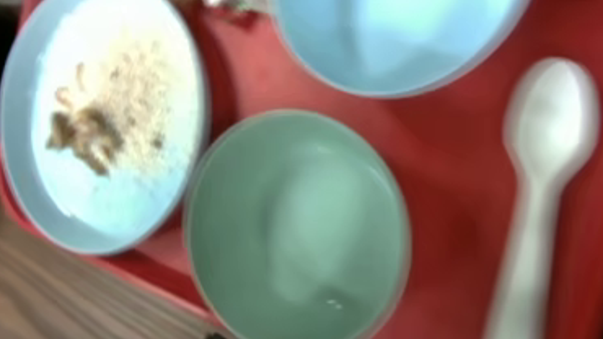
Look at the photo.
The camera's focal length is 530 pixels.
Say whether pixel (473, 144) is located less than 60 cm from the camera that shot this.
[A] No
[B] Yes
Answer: B
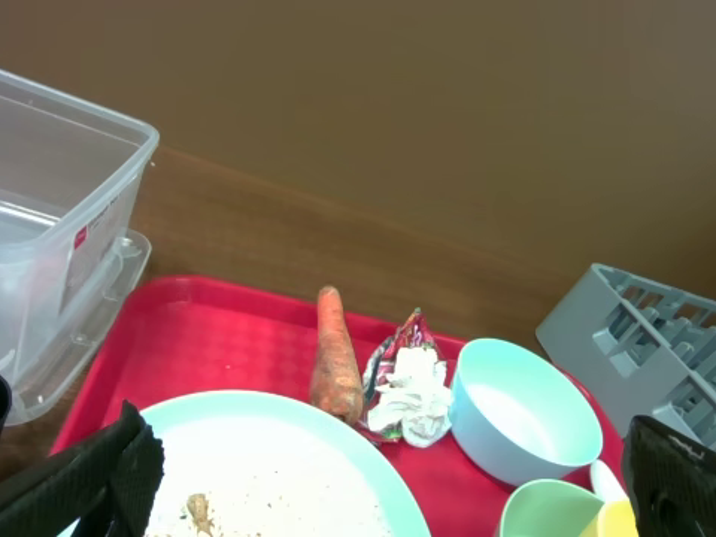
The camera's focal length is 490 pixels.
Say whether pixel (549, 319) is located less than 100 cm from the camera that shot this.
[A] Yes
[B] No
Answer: A
